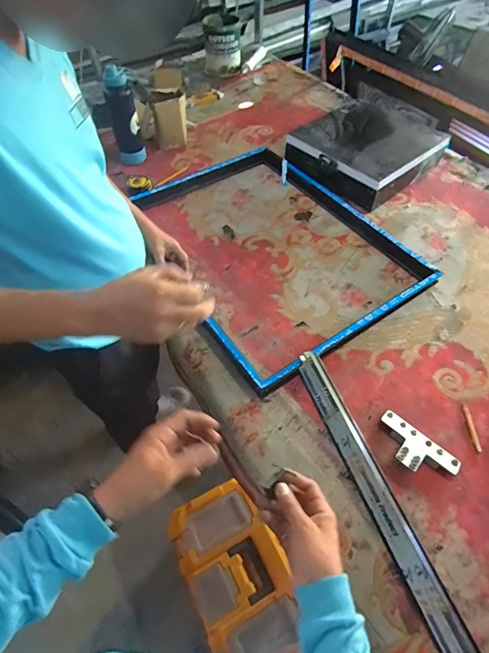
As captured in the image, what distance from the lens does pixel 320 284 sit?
1.02 meters

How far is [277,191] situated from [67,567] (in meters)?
1.18

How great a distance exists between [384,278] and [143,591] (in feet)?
4.19

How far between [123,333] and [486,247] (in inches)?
43.73

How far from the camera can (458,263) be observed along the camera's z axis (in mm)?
1057

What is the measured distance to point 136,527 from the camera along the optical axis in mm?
1331

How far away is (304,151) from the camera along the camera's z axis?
125.1 cm

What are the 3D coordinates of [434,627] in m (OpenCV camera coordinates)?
(0.288, 0.456, 0.570)

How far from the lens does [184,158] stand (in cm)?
138.7

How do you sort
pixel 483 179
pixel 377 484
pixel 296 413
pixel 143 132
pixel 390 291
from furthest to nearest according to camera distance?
1. pixel 143 132
2. pixel 483 179
3. pixel 390 291
4. pixel 296 413
5. pixel 377 484

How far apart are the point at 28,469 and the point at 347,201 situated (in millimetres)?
1593

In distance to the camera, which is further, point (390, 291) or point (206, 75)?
point (206, 75)

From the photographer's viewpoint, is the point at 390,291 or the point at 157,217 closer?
the point at 390,291

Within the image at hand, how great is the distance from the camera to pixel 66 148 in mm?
582

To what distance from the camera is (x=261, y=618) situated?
3.312 ft

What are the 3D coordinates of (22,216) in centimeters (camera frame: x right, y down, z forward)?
(-31.0, -15.3, 52.4)

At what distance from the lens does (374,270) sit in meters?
1.04

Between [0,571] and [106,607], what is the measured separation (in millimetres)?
1099

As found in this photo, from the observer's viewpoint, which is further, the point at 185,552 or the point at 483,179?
the point at 483,179

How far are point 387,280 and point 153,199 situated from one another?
0.77m

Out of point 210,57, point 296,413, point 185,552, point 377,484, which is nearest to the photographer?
point 377,484

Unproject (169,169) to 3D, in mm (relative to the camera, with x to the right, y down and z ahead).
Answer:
(-261, -551, 1312)

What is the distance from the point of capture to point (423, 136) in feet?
4.09
